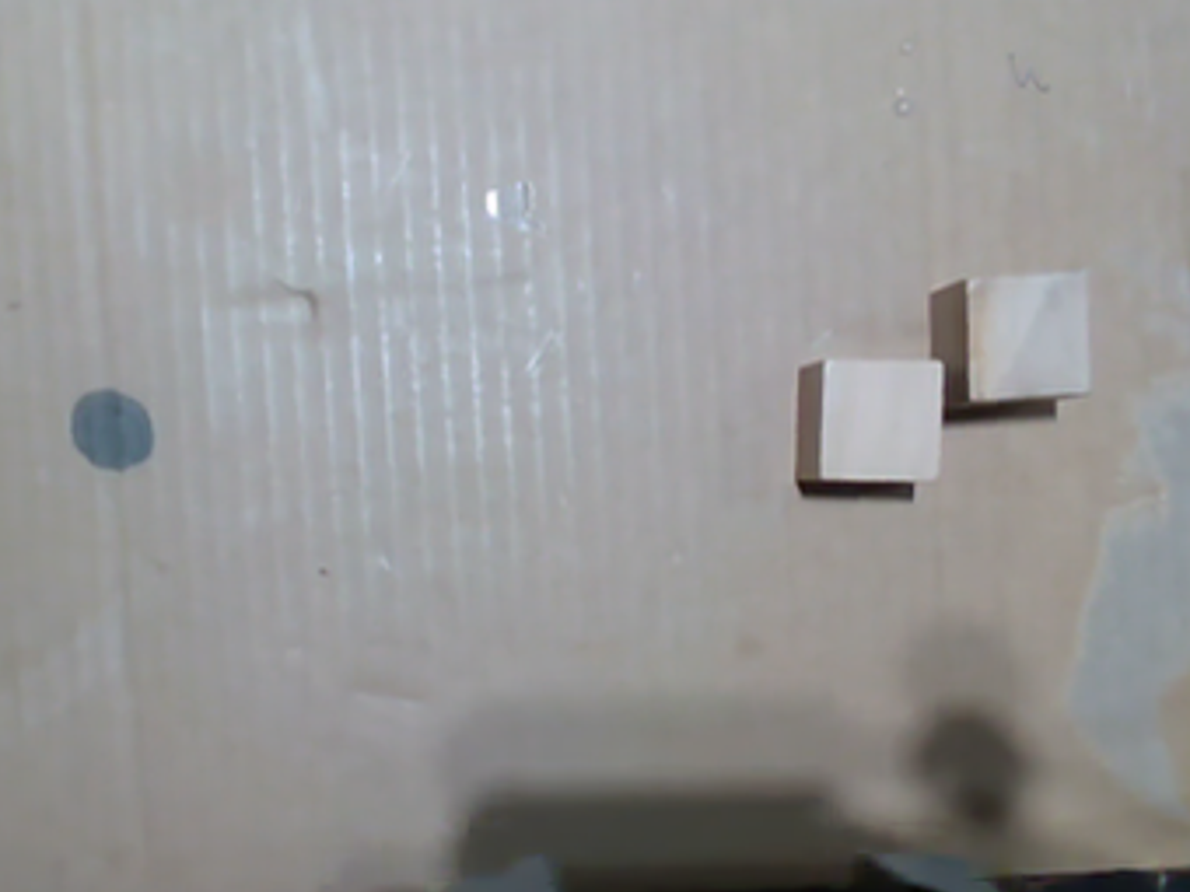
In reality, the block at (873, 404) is 3.4 cm wide.
